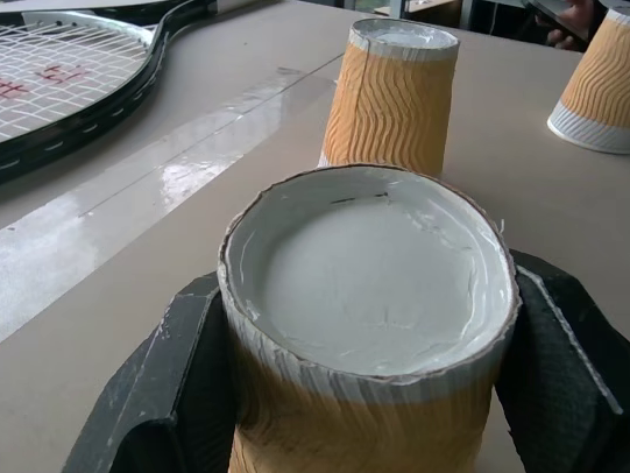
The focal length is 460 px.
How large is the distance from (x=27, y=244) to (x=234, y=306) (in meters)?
0.17

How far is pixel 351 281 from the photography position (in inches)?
3.32

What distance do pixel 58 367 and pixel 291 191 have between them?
116mm

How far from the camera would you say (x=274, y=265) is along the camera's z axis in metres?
0.09

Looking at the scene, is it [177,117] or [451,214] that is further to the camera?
[177,117]

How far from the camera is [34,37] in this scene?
399 mm

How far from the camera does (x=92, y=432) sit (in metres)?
0.06

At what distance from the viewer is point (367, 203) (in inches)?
3.88

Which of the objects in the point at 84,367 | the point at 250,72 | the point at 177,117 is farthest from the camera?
the point at 250,72

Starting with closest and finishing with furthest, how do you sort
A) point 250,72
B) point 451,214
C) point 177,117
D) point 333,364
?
1. point 333,364
2. point 451,214
3. point 177,117
4. point 250,72

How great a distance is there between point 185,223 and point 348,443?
0.17 meters

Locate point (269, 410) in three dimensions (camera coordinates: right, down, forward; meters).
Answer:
(-0.007, 0.029, 0.075)

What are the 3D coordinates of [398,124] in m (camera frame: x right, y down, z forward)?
(0.039, -0.052, 0.213)

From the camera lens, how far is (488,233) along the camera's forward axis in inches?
3.45

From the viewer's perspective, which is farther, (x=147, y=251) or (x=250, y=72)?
(x=250, y=72)

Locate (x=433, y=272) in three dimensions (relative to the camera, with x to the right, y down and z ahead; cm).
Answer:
(2.2, 0.7, 8.5)

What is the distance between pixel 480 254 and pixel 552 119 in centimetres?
31.3

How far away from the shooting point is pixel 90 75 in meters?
0.34

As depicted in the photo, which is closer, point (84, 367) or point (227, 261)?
point (227, 261)

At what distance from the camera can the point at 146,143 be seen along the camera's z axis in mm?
284

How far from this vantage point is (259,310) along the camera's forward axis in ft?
0.25

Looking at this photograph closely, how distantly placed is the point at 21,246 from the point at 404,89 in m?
0.18
